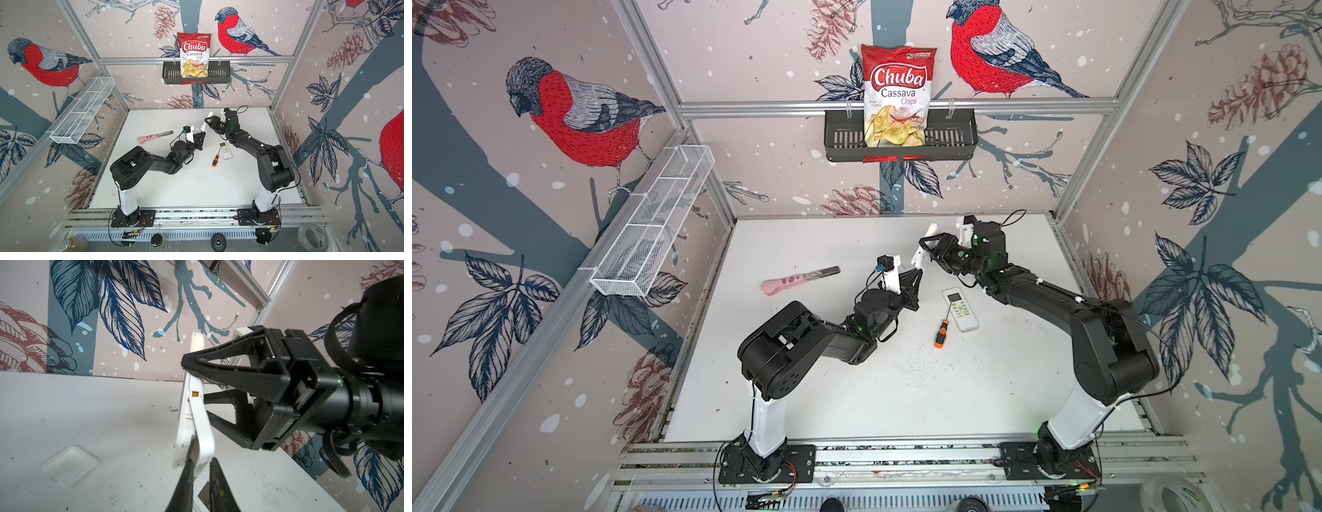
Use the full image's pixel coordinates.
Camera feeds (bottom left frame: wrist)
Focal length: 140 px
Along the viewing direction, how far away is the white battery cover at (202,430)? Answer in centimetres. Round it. 9 centimetres
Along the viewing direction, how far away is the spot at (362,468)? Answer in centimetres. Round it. 42 centimetres
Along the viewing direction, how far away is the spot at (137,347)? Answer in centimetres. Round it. 44 centimetres
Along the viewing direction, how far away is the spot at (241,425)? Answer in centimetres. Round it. 15 centimetres
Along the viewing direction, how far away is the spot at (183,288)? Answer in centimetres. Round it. 43 centimetres
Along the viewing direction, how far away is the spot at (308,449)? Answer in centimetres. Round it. 51 centimetres
